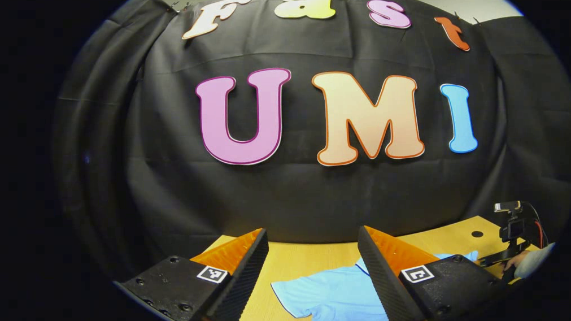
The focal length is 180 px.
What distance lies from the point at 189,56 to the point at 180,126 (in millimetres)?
324

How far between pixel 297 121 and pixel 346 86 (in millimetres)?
182

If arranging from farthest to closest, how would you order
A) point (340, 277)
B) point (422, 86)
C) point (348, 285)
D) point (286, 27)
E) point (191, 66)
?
point (191, 66)
point (286, 27)
point (422, 86)
point (340, 277)
point (348, 285)

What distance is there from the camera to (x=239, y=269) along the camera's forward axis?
8.3cm

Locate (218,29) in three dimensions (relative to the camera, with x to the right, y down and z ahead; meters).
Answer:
(-0.305, -0.580, 0.505)

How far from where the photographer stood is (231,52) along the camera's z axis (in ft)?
1.629

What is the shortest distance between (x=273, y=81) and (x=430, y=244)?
0.742 metres

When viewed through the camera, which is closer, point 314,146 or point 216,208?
point 314,146

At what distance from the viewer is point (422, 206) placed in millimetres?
441

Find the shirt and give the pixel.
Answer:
(332, 303)

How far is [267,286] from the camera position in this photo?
34.2 cm

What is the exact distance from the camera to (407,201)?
448 mm

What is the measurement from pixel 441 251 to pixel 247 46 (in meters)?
0.971

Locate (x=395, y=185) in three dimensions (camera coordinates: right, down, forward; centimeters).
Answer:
(31.3, 8.7, 44.9)

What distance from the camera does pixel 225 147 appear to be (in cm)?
50.9

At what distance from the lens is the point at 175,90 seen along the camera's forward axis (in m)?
0.533

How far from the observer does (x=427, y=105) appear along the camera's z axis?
40.3 cm

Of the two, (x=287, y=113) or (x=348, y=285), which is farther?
(x=287, y=113)
